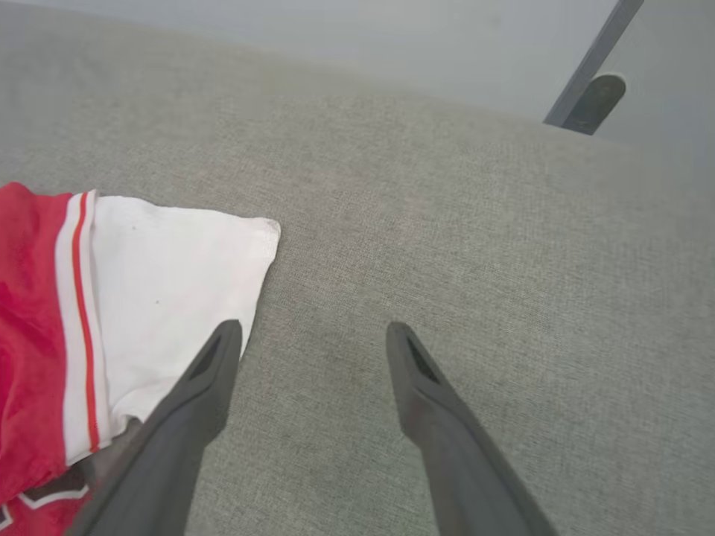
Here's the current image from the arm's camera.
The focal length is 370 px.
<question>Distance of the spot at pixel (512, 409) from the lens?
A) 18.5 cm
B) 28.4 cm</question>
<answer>A</answer>
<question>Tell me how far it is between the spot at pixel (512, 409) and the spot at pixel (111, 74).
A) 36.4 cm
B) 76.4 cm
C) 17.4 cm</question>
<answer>A</answer>
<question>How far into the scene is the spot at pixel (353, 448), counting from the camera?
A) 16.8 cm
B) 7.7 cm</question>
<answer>A</answer>
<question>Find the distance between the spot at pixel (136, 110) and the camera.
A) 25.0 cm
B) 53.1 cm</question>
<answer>A</answer>
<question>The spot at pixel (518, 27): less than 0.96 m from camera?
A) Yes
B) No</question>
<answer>A</answer>
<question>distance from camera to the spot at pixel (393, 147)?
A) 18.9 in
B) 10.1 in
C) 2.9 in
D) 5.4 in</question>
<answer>B</answer>
